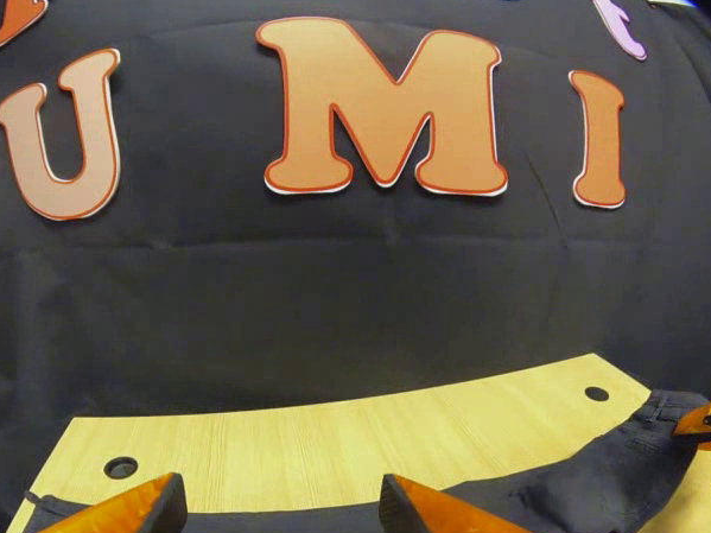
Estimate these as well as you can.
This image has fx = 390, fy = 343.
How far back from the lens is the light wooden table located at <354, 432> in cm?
Approx. 57.0 cm

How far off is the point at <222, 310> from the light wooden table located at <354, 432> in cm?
Approx. 31.4 cm

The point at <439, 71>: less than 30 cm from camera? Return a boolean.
False

